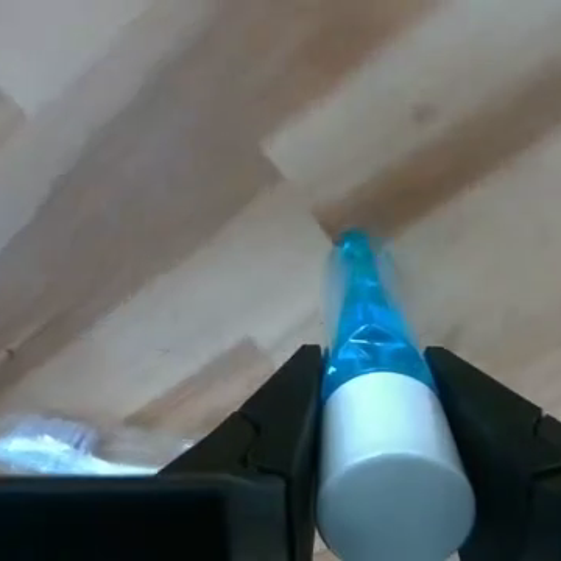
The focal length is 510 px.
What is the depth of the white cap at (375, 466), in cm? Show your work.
Physical size: about 1.8 cm
Edges: (321, 466), (462, 466)
Size in the image = 462 - 321 = 141 px
Distance from the camera = focal length * physical size / size in the image = 510 * 1.8 / 141 = 6.5 cm
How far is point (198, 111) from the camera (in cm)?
13.3
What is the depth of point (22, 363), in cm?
16.6
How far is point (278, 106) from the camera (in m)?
0.132
